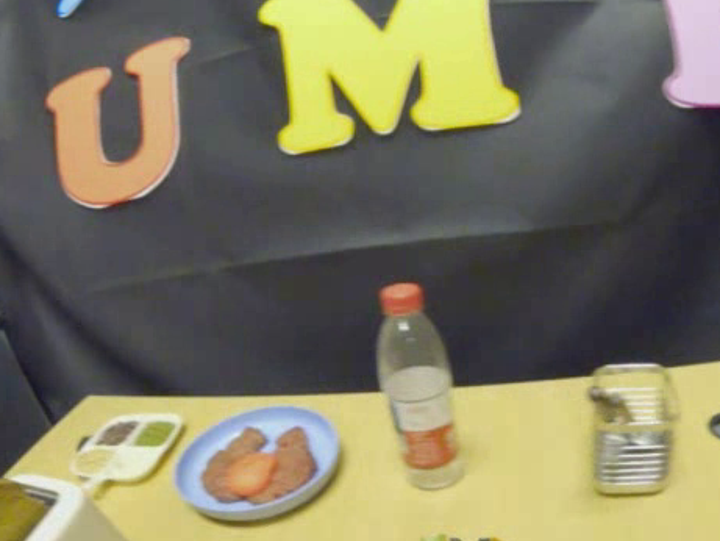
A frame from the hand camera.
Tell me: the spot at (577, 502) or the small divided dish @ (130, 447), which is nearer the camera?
Looks like the spot at (577, 502).
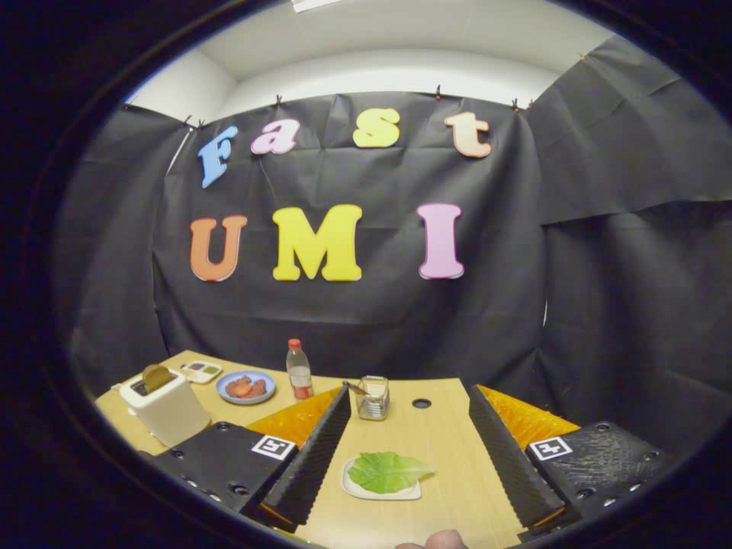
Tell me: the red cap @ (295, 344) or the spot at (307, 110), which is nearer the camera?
Looks like the red cap @ (295, 344).
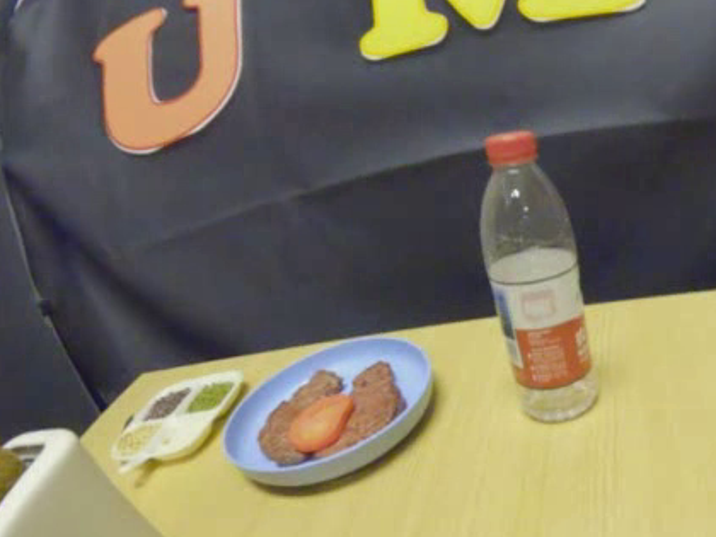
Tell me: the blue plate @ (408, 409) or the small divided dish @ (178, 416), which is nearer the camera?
Looks like the blue plate.
